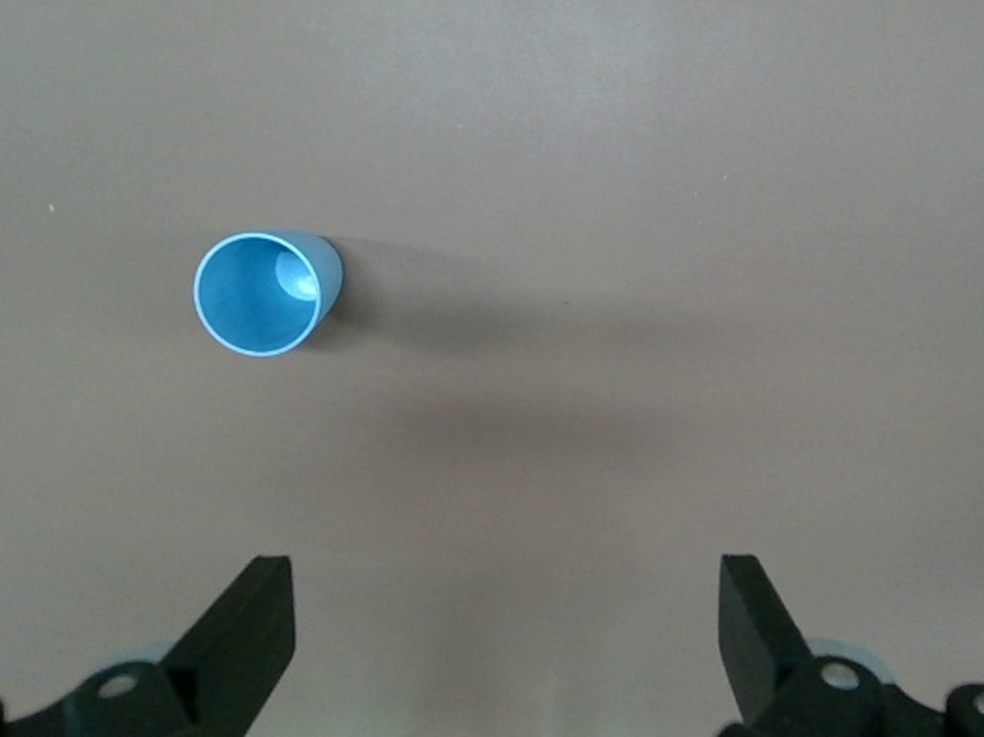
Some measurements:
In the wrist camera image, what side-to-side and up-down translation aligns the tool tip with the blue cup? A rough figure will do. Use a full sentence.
Getting the TCP in line with the blue cup takes 205 millimeters left and 36 millimeters up.
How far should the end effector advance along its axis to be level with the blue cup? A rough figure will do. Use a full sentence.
The fingertips would draw even with the blue cup after a forward move of 372 millimeters.
